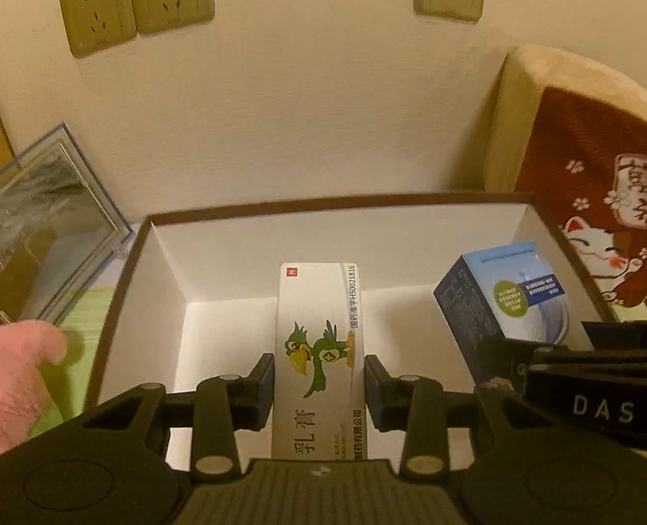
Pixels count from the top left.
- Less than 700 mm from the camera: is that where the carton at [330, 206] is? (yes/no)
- Yes
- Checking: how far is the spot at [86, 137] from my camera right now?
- 350 mm
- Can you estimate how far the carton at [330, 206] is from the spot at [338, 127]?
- 174 mm
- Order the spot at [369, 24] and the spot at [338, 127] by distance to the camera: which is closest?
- The spot at [369, 24]
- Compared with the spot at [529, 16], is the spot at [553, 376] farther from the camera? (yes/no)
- No
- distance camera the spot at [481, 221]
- 302 mm
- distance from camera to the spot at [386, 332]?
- 326 mm
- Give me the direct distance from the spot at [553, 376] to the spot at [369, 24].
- 372 mm
